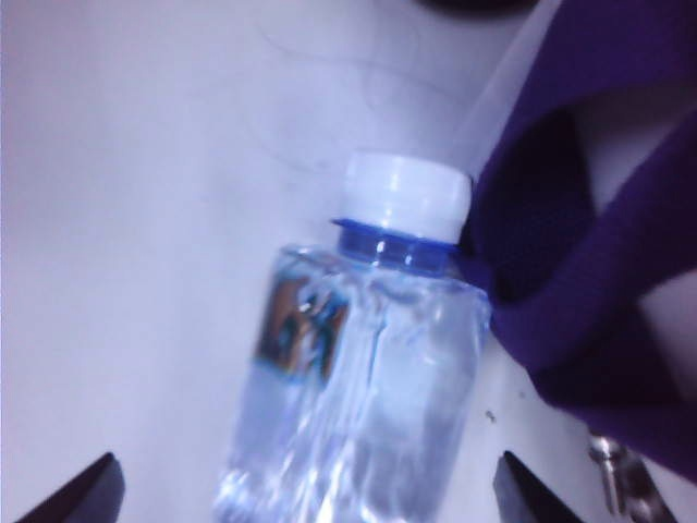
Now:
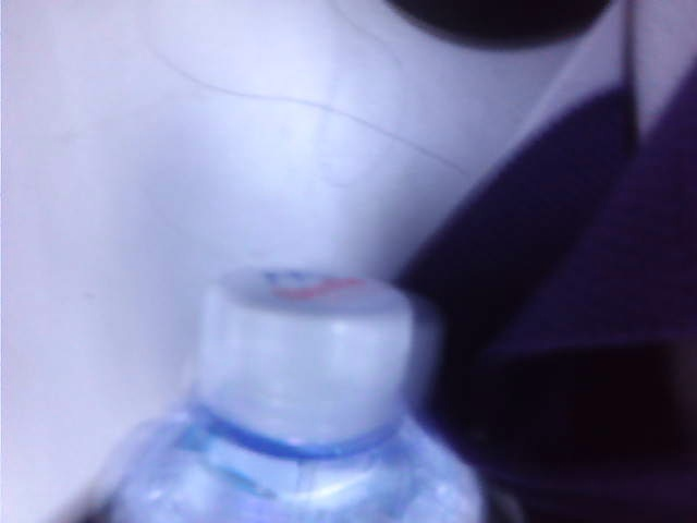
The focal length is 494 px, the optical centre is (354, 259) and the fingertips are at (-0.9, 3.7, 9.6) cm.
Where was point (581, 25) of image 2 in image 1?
[526, 6]
